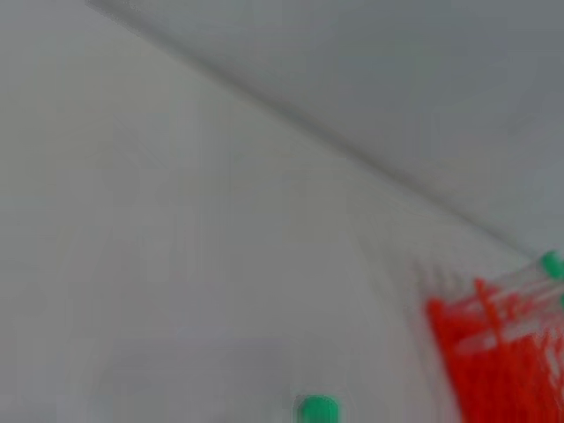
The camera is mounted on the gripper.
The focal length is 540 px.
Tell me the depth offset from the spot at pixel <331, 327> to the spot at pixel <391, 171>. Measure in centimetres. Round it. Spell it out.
seventeen centimetres

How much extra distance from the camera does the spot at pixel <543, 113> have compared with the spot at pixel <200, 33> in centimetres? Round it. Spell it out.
seven centimetres

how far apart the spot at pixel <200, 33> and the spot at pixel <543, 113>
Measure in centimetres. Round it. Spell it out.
thirty-two centimetres

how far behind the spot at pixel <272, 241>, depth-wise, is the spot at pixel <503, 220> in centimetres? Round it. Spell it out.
twenty-five centimetres

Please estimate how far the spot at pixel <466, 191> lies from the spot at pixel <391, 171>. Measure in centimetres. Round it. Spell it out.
ten centimetres

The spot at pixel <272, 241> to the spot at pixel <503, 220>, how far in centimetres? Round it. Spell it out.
thirty-seven centimetres

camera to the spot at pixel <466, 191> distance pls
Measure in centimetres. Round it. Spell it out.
fifty-nine centimetres

